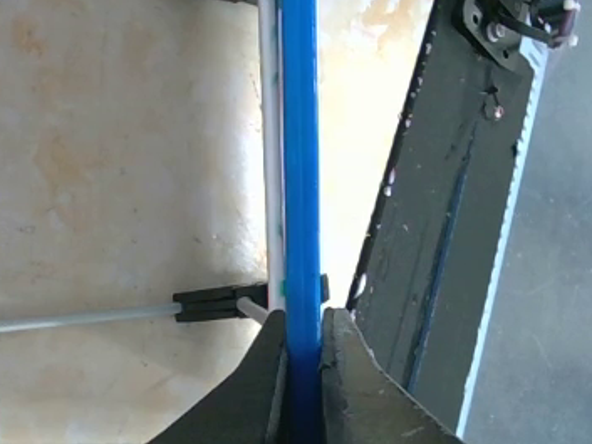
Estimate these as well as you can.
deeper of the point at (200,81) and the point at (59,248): The point at (200,81)
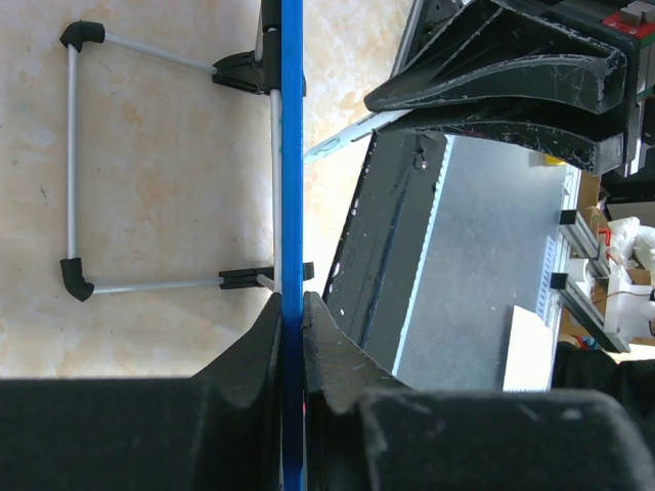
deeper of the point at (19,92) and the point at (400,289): The point at (400,289)
